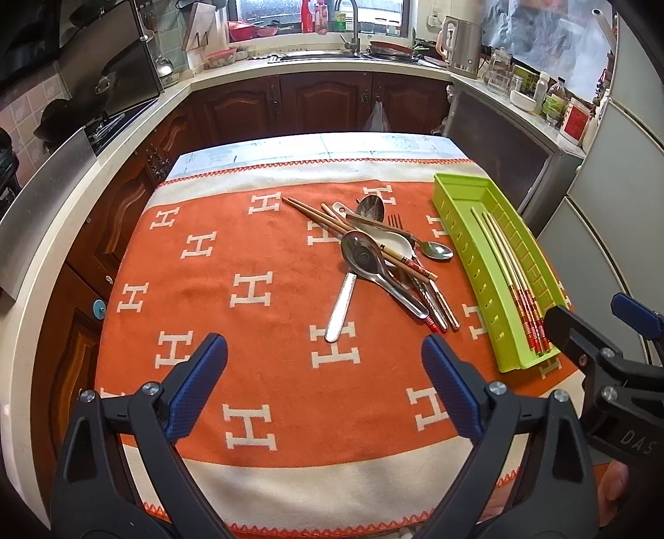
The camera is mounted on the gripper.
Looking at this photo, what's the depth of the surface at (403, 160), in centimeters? 44.8 cm
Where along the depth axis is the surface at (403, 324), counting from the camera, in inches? 10.0 in
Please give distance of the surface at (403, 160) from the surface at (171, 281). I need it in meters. 0.441 m
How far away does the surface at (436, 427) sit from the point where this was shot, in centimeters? 18.6 cm
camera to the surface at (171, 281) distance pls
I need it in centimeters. 28.4 cm
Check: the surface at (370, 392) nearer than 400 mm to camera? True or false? true
